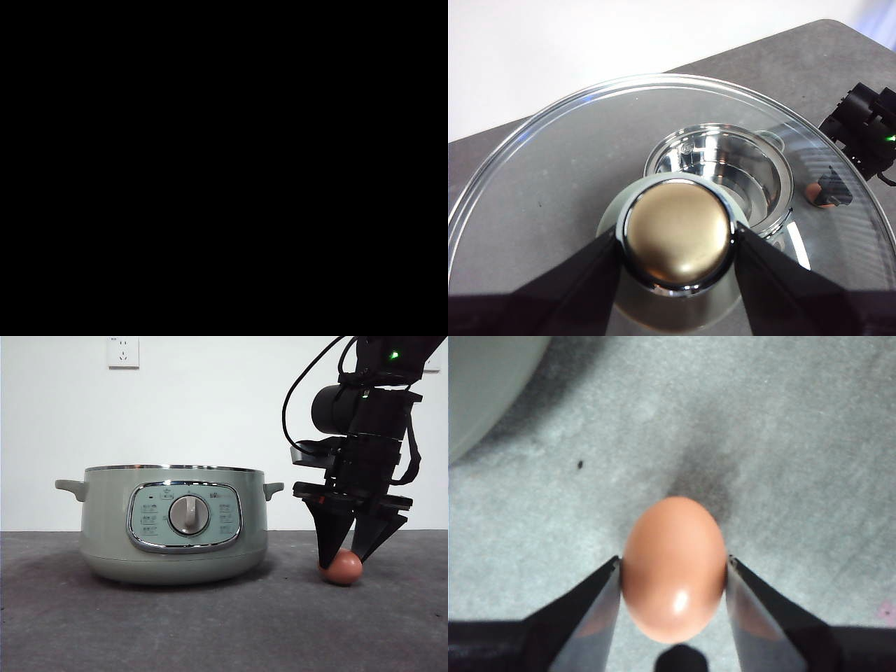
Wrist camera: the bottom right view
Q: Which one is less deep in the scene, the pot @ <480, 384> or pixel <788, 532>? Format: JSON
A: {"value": "pot @ <480, 384>"}
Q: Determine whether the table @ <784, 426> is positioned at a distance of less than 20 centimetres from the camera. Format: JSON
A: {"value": true}
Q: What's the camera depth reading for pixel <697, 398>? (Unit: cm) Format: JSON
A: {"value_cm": 14.0}
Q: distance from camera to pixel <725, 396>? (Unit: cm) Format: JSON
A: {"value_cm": 13.9}
